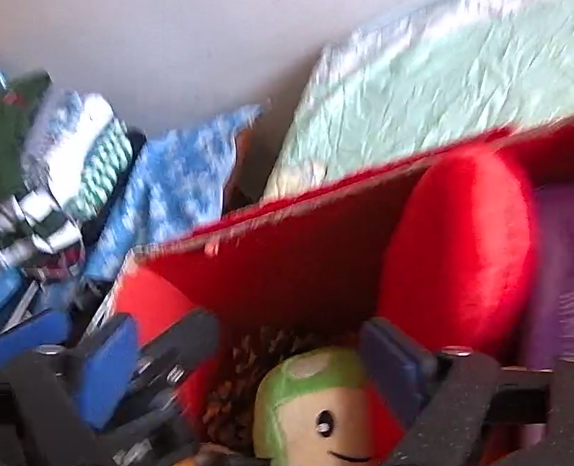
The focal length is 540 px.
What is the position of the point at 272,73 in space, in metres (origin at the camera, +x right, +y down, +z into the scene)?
(-0.018, -0.214, 0.707)

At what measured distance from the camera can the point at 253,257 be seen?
299mm

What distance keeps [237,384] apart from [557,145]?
0.776 ft

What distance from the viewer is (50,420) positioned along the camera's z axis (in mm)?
70

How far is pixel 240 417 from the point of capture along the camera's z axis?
1.048 ft

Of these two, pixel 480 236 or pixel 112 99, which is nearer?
pixel 480 236

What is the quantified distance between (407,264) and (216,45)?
568mm

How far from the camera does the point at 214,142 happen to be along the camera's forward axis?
2.170ft

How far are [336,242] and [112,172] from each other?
0.531 meters

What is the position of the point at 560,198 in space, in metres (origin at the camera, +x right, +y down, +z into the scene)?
(0.116, -0.013, 0.208)

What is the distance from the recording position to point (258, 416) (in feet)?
0.897

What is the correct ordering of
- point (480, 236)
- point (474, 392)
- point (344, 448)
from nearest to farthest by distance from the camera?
point (474, 392), point (480, 236), point (344, 448)

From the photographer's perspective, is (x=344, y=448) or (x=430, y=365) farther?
(x=344, y=448)

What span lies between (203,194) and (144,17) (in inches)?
11.08

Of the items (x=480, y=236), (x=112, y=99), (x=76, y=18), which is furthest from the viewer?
(x=112, y=99)

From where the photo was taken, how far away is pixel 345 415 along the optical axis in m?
0.251

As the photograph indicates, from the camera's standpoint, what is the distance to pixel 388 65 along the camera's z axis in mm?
523

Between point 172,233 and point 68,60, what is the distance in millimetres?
413

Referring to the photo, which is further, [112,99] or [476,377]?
[112,99]

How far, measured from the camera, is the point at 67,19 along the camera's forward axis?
0.721 meters

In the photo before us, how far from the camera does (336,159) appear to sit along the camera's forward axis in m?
0.485

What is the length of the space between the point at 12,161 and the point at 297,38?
393 millimetres

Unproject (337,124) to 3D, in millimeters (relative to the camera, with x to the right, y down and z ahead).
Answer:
(49, -105, 514)
